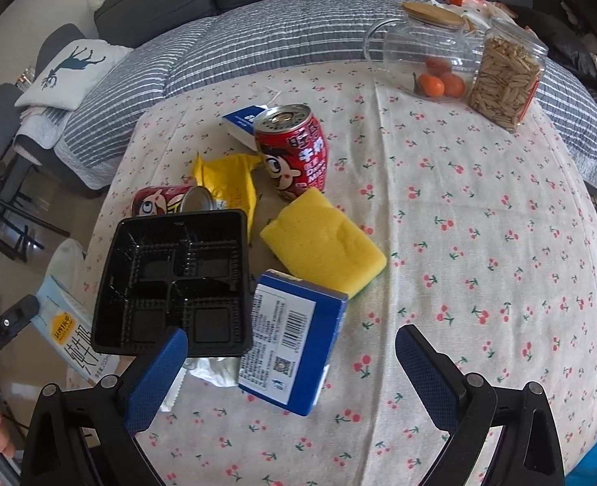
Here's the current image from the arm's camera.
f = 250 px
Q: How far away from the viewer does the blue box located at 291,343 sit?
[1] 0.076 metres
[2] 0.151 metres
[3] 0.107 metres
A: 2
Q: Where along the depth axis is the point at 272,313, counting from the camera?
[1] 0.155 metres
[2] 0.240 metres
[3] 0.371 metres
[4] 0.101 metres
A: 1
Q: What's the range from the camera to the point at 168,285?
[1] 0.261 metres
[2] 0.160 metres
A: 2
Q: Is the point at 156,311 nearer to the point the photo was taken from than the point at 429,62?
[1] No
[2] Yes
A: 2
